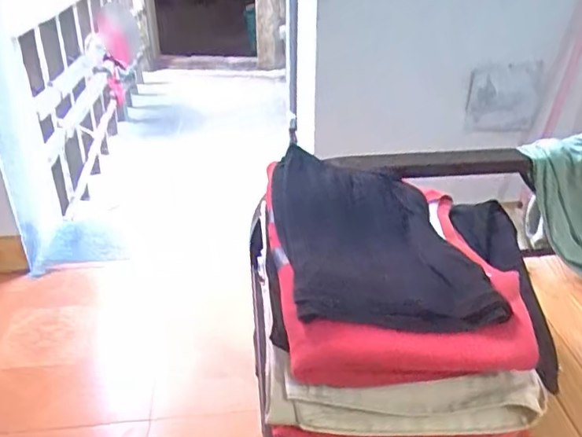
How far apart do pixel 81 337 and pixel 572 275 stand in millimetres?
961

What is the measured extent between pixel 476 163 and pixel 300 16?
1.530m

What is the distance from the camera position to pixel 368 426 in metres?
0.468

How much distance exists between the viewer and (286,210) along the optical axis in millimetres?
636

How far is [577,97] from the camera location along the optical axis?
1430 millimetres

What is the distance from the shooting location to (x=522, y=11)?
127.8 centimetres

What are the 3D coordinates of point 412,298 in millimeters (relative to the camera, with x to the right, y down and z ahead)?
(101, 66, 474)

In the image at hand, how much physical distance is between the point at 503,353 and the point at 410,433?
0.102 metres

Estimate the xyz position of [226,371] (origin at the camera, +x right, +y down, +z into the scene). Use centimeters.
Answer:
(-13.4, 31.9, 119.2)

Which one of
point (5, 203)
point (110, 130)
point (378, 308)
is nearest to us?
point (378, 308)

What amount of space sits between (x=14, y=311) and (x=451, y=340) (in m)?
1.142

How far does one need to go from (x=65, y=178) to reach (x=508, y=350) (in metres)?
1.852

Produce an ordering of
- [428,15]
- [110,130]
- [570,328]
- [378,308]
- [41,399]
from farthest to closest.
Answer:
[110,130] > [428,15] > [41,399] > [570,328] > [378,308]

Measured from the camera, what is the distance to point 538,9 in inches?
50.37

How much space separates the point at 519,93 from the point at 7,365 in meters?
1.273

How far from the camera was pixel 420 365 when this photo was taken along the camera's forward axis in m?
0.442

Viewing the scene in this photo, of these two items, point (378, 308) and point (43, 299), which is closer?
point (378, 308)

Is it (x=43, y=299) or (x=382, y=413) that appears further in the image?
(x=43, y=299)

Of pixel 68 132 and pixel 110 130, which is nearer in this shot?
pixel 68 132

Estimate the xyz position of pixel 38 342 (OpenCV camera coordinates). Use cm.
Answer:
(-54.0, 26.5, 122.5)

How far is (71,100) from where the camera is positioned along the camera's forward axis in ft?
6.106

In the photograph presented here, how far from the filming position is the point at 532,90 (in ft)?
4.448

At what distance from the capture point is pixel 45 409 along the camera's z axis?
3.416 ft
